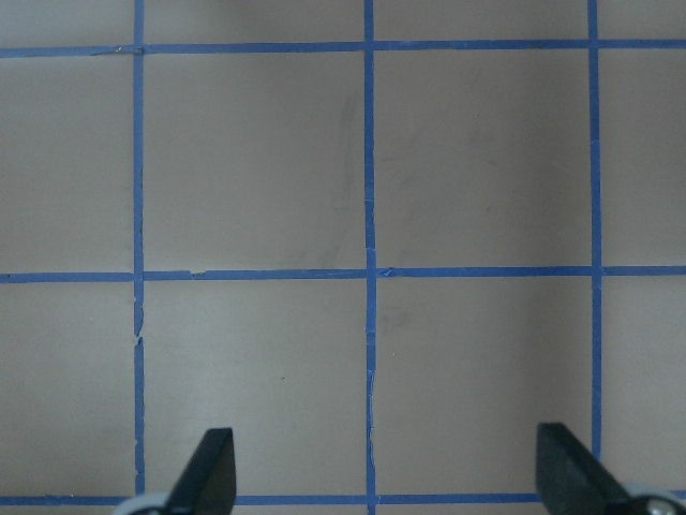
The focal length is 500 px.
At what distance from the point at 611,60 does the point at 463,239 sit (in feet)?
0.792

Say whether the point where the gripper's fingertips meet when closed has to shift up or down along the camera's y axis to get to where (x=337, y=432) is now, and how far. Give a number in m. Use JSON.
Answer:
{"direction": "down", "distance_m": 0.124}

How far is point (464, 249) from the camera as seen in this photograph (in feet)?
1.701

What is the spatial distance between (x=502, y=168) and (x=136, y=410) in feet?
1.499

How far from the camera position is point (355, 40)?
20.35 inches

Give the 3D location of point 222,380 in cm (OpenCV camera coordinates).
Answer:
(-12.7, 12.7, 52.0)

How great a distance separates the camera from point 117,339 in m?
0.520

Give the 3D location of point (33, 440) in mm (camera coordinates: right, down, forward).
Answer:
(-327, 191, 520)

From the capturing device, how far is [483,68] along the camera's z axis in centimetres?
51.6

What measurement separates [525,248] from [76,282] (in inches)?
18.50

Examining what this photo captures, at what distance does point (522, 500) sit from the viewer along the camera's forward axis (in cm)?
51.9

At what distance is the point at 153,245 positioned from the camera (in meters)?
0.519

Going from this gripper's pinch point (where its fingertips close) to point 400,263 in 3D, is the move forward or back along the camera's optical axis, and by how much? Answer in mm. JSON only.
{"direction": "forward", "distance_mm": 358}

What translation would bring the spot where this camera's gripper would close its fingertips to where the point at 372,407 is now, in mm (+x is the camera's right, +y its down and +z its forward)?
(17, 97, 359)

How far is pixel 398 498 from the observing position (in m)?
0.520

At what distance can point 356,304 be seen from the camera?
1.703 feet

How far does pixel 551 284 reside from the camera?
0.518 m

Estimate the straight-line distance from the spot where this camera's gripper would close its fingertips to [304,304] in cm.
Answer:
36.3

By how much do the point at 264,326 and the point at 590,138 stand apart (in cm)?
39.1

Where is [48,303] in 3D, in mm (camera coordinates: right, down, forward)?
(-309, 46, 520)

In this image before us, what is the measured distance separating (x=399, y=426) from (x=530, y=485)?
0.150 m

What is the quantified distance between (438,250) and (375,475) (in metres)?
0.244
